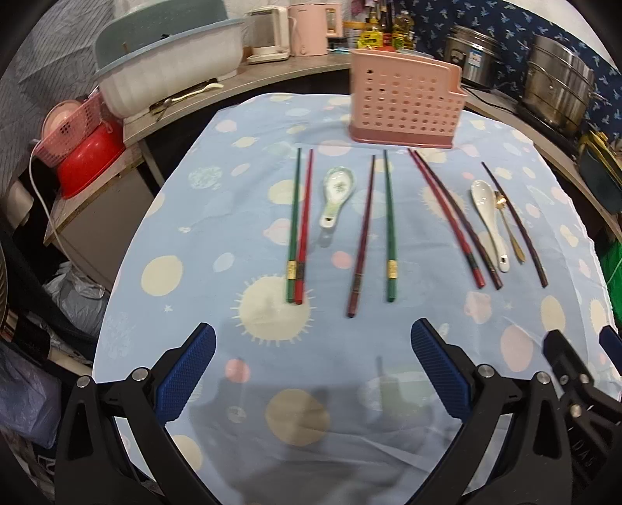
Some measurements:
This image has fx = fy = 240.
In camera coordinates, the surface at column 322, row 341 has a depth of 0.185 m.
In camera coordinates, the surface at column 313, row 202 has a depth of 0.275 m.
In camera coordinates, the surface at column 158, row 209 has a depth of 0.278 m.
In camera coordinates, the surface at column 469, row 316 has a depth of 0.183 m.
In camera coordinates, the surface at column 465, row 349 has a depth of 0.166 m.
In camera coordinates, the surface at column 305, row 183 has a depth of 0.295 m.
